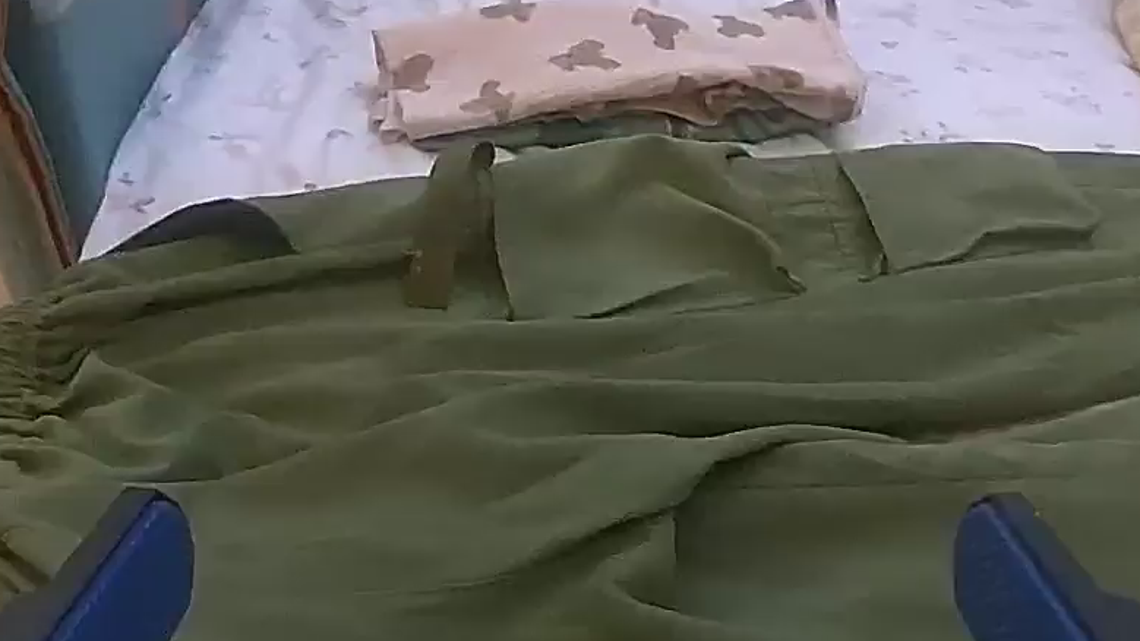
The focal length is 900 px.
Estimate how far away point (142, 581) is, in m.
0.09
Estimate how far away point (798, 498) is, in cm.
32.4
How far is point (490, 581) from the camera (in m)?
0.30
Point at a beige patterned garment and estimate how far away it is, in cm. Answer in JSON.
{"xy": [504, 63], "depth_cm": 60.3}
